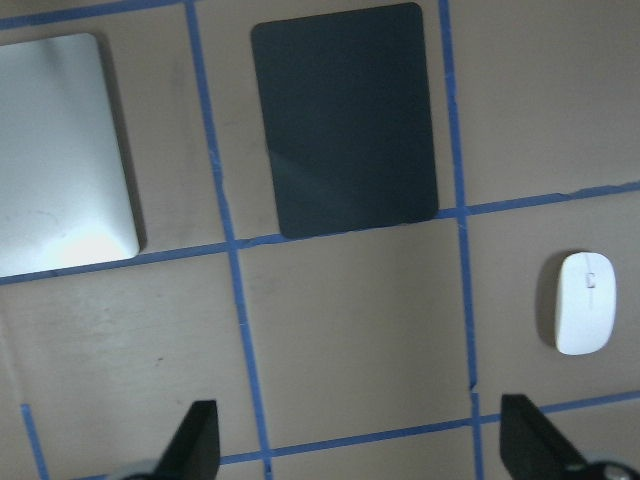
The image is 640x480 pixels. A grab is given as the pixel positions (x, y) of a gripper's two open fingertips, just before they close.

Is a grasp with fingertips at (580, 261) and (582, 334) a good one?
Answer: No

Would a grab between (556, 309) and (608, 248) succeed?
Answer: No

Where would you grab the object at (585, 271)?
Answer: [[544, 304], [617, 300]]

